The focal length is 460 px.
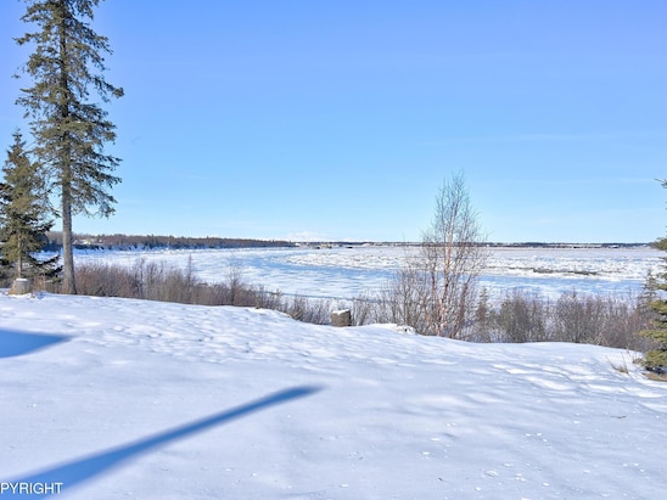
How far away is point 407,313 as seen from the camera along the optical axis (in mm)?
21176

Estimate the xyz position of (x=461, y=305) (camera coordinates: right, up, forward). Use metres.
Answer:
(5.38, -2.36, 19.48)

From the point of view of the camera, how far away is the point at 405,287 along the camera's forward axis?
846 inches

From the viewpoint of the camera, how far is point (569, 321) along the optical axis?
22997 mm

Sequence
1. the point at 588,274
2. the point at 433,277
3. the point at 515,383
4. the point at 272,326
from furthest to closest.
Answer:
the point at 588,274
the point at 433,277
the point at 272,326
the point at 515,383

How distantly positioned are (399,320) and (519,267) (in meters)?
41.2

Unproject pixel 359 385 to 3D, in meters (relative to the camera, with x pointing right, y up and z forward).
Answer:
(0.34, -1.77, 6.01)

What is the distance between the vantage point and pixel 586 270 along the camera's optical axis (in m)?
50.7

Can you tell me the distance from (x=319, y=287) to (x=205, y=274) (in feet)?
37.3

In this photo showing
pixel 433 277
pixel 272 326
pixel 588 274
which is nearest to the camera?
pixel 272 326

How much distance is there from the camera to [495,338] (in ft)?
74.6

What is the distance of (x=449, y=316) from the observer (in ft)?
64.3

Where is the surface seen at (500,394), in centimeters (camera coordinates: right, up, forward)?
(207, -180, 577)

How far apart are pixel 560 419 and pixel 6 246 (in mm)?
24638

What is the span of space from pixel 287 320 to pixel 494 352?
4937 millimetres

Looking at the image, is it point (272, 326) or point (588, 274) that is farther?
point (588, 274)

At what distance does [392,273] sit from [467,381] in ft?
129

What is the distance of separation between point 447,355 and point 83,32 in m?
16.3

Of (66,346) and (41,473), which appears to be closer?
(41,473)

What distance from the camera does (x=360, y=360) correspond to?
7.65 m

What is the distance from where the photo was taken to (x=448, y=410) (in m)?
5.06

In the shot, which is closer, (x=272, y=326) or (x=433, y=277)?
(x=272, y=326)

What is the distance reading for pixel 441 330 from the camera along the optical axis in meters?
19.1
